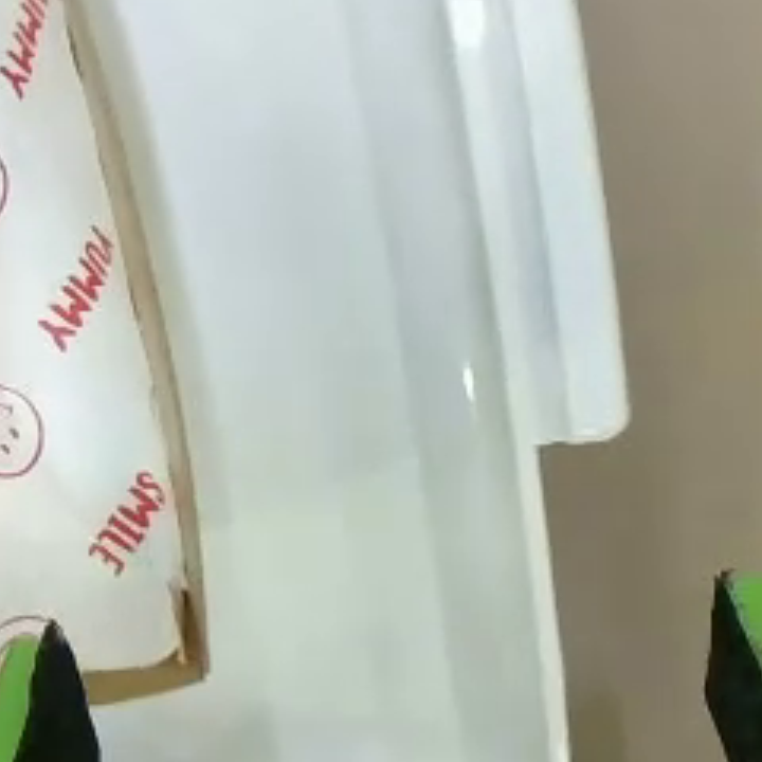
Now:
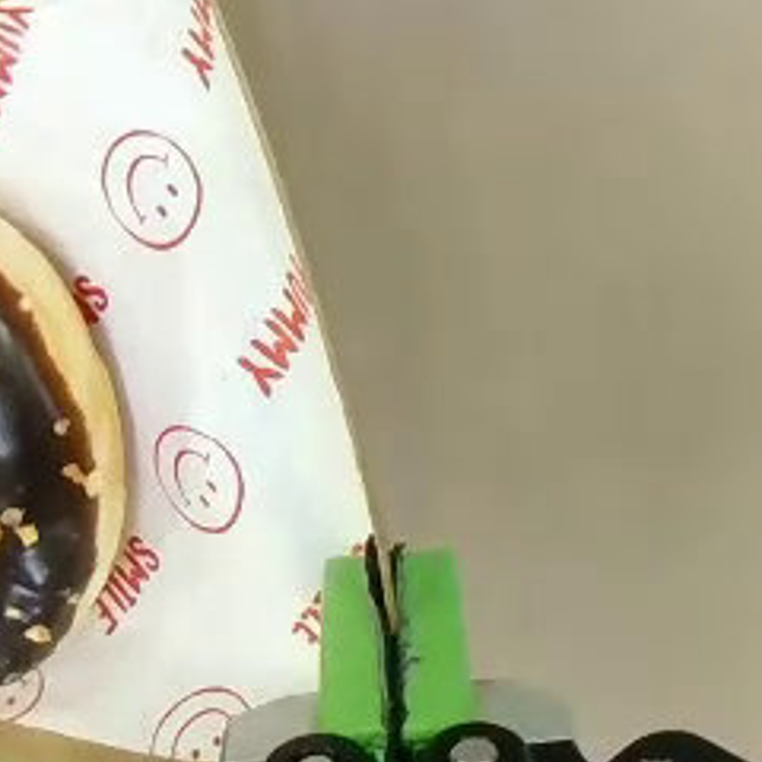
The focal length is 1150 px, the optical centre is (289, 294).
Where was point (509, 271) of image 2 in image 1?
out of view
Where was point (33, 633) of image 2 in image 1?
moved
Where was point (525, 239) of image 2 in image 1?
out of view
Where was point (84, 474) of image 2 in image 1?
moved
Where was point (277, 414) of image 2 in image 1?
moved
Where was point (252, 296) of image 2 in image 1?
moved
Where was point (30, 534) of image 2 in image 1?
moved
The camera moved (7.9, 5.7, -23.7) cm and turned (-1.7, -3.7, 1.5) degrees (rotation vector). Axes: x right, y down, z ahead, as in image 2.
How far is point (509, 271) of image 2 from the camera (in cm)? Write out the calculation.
Same point in image 1: out of view, so can't triangulate
Estimated depth ≈ 44.3 cm
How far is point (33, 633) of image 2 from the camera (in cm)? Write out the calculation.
Same point in image 1: it moved, so can't triangulate
Estimated depth ≈ 16.8 cm
